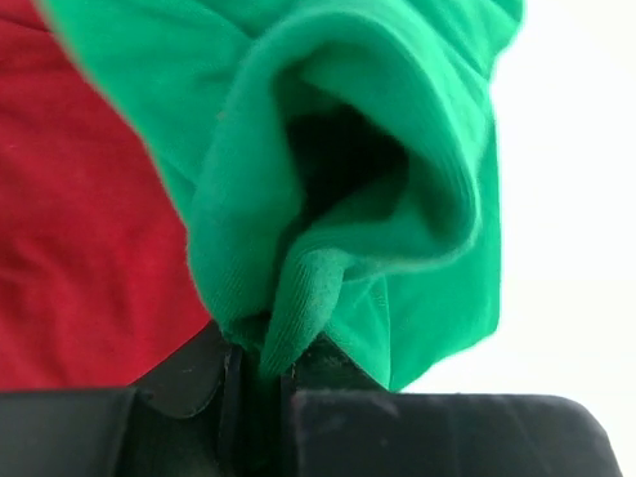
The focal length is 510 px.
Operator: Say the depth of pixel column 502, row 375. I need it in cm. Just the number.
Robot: 29.0
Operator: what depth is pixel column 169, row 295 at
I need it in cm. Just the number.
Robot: 22.9
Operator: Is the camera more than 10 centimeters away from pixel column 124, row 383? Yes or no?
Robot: Yes
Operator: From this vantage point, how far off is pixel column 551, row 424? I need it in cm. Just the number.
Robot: 3.3
